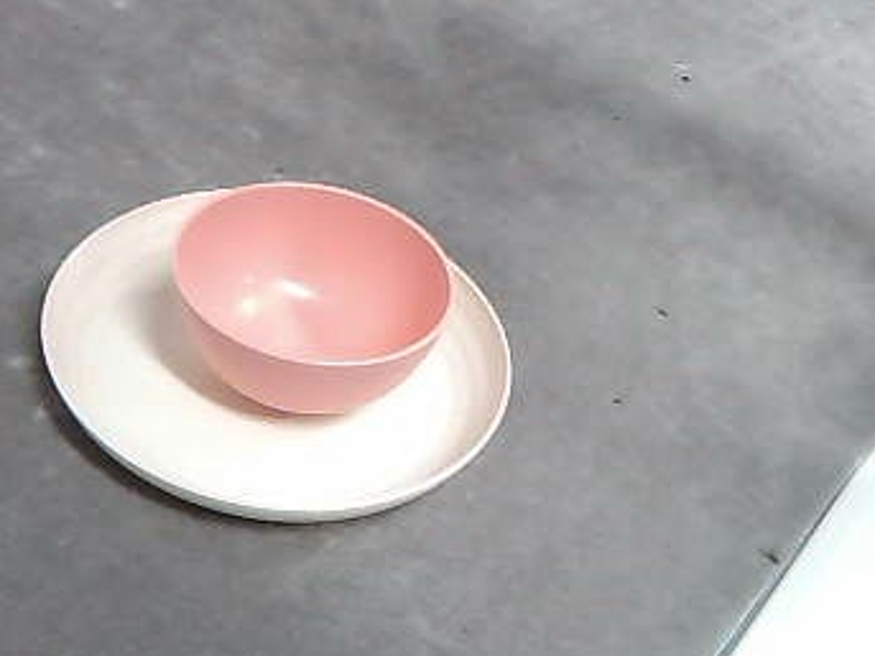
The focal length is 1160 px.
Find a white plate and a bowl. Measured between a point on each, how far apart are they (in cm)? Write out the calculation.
White plate: at (136, 381), depth ≈ 49.6 cm
Bowl: at (317, 292), depth ≈ 54.8 cm
Offset across the image ≈ 8.3 cm
Depth offset = 54.8 − 49.6 = 5.2 cm
Distance = √(offset across the image² + depth offset²) = √(8.3² + 5.2²) = 9.8 cm
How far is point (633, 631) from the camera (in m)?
0.477
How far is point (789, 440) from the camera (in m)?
0.581
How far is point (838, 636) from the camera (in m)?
0.498
